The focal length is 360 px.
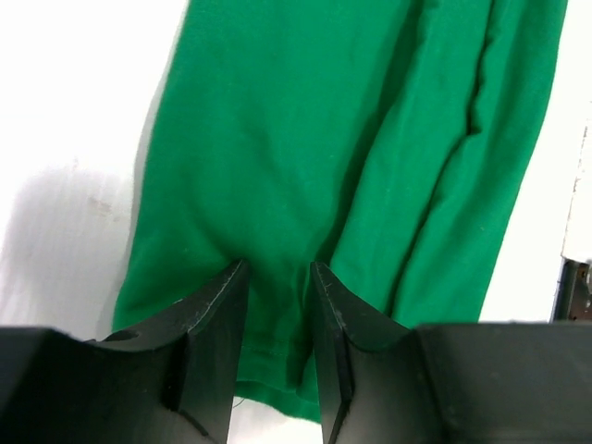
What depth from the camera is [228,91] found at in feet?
0.454

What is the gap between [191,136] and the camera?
0.438ft

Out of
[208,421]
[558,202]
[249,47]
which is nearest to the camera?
[208,421]

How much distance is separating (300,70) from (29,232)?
119mm

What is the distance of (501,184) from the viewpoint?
0.222 metres

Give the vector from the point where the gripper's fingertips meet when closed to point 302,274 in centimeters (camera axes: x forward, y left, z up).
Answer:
(1.2, -1.0, -0.4)

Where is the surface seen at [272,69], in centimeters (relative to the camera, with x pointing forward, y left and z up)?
(14.7, 0.8, 6.5)

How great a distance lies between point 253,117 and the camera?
0.475 feet

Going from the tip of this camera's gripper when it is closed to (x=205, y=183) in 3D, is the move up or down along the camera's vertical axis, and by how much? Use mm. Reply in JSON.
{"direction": "up", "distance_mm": 34}

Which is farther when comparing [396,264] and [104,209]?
[396,264]

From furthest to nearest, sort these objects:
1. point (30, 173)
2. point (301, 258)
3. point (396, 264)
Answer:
point (396, 264) > point (301, 258) > point (30, 173)

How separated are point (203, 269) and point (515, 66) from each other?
233 millimetres

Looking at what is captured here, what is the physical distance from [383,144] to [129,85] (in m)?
0.113

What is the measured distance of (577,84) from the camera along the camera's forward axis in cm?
28.9

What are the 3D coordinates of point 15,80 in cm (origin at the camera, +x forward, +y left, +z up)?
(10.9, 8.5, 4.5)

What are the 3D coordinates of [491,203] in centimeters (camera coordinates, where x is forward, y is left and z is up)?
(22.0, -12.2, 1.5)

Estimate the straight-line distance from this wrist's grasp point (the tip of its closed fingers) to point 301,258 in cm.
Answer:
1.6

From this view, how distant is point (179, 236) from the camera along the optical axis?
13.4 cm

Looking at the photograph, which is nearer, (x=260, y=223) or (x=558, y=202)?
(x=260, y=223)

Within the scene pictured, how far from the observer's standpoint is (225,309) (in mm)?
109

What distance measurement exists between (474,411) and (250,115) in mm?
133

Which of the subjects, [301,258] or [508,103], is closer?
[301,258]

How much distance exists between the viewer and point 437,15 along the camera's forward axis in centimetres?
19.2

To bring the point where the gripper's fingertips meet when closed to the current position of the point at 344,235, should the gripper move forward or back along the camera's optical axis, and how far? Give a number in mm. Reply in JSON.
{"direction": "forward", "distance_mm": 20}

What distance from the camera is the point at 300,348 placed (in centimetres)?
16.1

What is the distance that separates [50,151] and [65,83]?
0.073ft

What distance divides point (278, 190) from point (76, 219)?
0.076 m
